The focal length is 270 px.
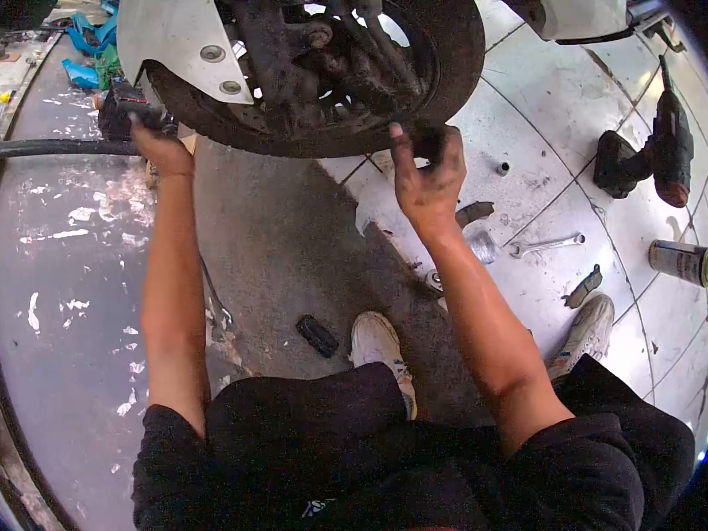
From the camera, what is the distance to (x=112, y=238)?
603 millimetres

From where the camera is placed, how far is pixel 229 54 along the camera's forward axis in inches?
5.81

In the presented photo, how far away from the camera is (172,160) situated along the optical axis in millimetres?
279

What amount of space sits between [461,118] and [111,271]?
955mm

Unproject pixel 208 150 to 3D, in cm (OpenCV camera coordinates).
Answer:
(-43.6, -35.2, 68.9)

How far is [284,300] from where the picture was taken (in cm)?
64.1

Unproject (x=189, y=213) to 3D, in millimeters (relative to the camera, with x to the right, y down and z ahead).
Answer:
(-215, -69, 307)

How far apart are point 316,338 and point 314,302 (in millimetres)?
90

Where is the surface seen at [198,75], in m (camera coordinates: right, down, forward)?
(-0.129, -0.164, 0.162)

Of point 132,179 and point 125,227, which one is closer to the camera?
point 125,227

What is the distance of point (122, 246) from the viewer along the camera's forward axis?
0.62 m

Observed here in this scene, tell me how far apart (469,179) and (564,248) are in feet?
0.76

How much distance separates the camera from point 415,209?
28.6 cm

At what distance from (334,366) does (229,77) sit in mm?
602

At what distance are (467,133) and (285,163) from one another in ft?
1.34

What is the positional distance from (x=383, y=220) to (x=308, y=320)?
11.31 inches

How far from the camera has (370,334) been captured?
527 mm

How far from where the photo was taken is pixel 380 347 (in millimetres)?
515

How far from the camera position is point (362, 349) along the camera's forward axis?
53.2cm
